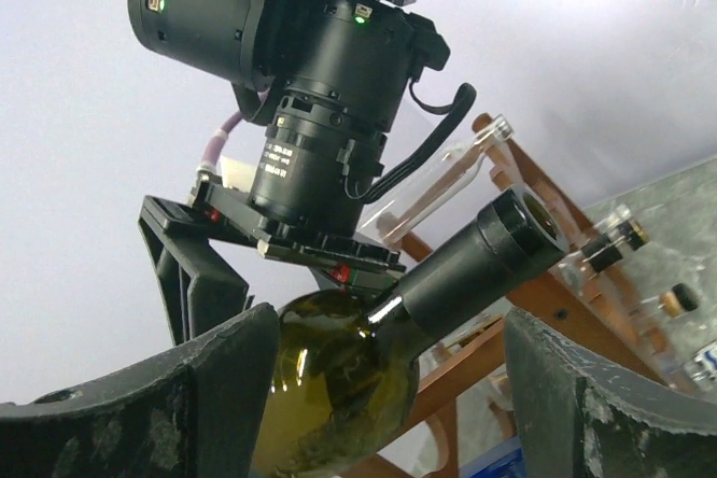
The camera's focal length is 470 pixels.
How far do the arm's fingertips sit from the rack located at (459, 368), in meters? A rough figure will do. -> 0.17 m.
